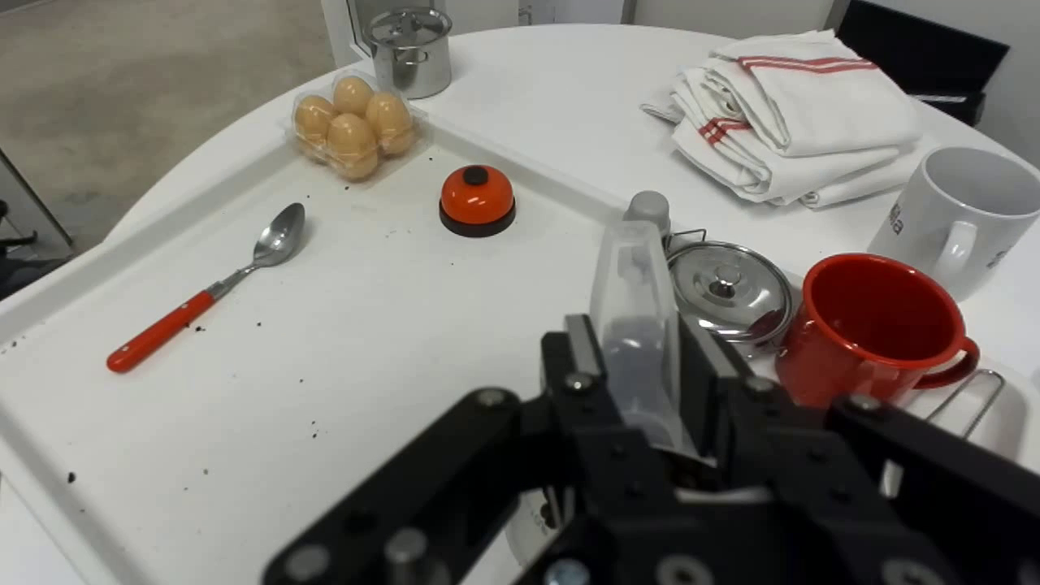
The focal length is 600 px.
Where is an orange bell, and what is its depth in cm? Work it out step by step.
Pixel: (477, 200)
Endpoints: (439, 201), (514, 201)
Apparent size = 514 - 439 = 75 px
Actual size ≈ 6.5 cm
Depth = focal length × actual size / apparent size = 600 × 6.5 / 75 = 52.0 cm
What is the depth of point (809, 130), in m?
0.512
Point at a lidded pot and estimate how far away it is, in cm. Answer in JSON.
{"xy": [730, 292], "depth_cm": 42.8}
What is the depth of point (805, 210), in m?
0.551
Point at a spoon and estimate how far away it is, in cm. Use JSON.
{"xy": [206, 288], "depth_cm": 49.7}
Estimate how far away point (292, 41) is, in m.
2.455
